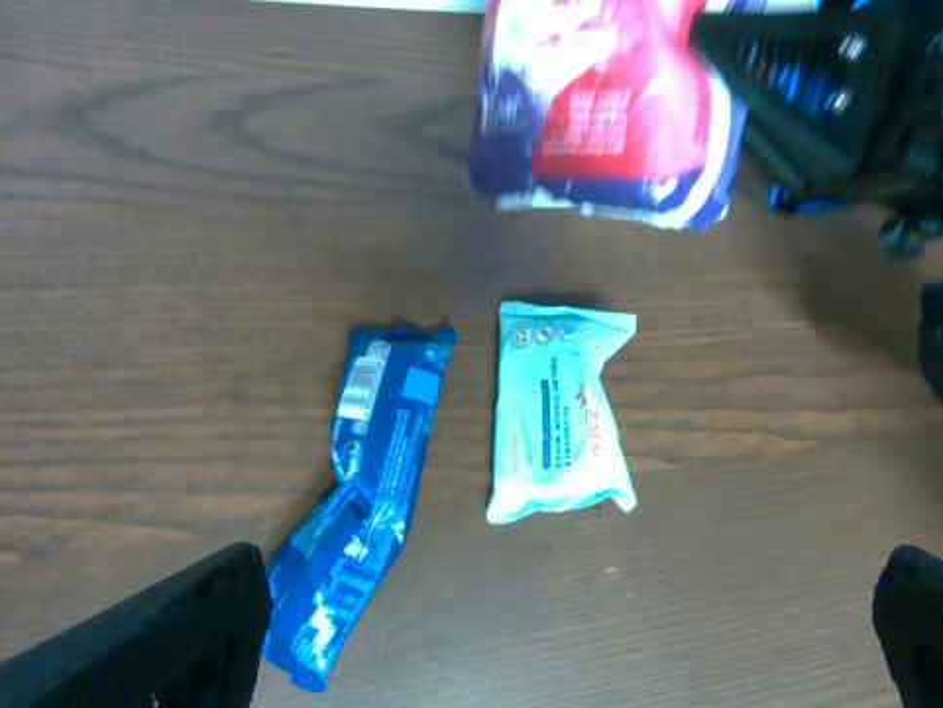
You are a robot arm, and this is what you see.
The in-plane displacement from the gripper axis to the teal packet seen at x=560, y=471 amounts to 0.2 inches left and 5.3 inches down.
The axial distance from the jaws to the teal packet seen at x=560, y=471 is 8.2 inches.
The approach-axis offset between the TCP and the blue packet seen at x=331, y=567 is 6.2 inches.
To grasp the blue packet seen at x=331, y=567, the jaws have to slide left.
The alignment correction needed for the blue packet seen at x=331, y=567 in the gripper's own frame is 4.5 inches left and 6.0 inches down.
